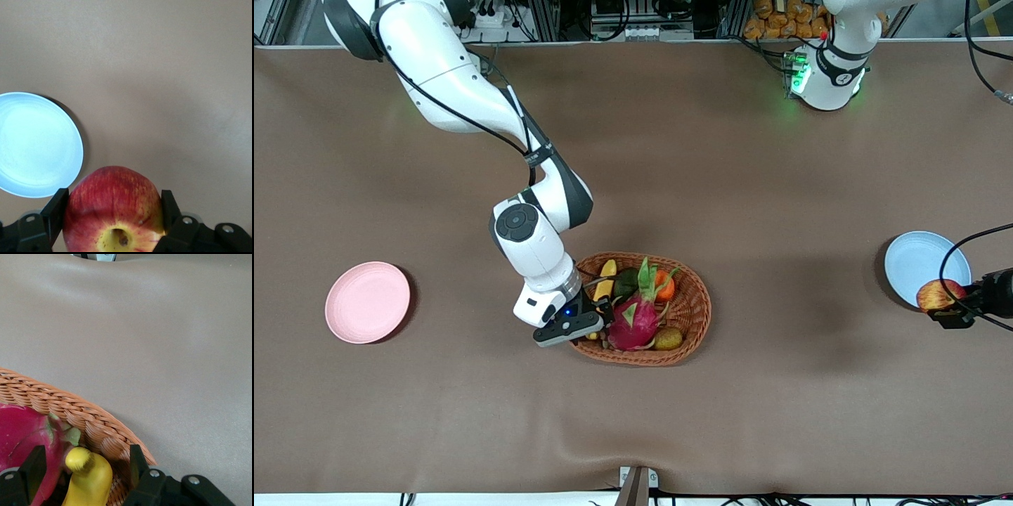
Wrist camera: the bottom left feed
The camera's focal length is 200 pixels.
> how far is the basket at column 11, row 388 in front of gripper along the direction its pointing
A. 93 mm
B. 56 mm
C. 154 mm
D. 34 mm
B
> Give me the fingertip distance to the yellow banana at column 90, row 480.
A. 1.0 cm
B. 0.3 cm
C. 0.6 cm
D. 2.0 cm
D
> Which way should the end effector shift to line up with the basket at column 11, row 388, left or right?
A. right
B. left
B
